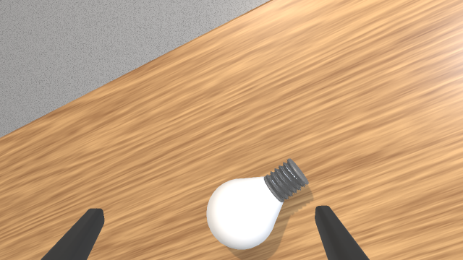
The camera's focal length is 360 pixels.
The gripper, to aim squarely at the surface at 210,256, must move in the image down.
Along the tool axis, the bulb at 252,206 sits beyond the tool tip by 3.7 in.
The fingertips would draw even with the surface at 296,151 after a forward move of 5.8 in.
